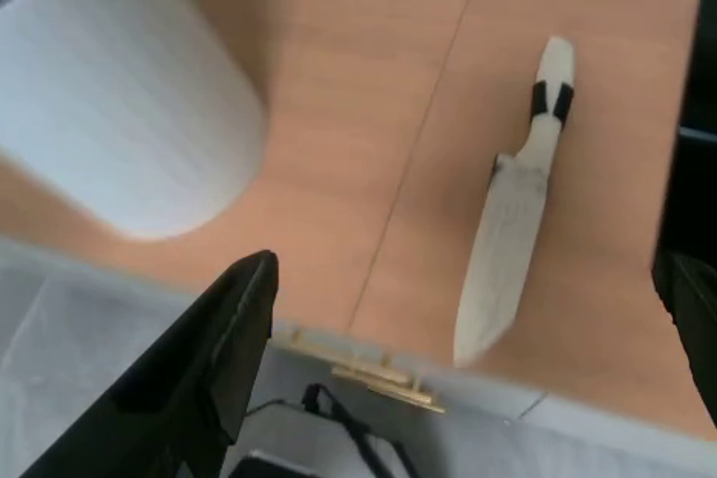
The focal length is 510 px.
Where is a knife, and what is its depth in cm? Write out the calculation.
Pixel: (512, 230)
Edges: (487, 196), (543, 211)
Size in the image = sqrt((543 - 487)^2 + (211 - 196)^2) = 58 px
Physical size: about 4.3 cm
Distance from the camera = focal length * physical size / size in the image = 510 * 4.3 / 58 = 37.8 cm
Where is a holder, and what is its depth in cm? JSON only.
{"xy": [114, 124], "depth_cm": 28.8}
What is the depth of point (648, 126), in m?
0.401
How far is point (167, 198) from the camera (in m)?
0.361
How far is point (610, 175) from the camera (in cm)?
39.0
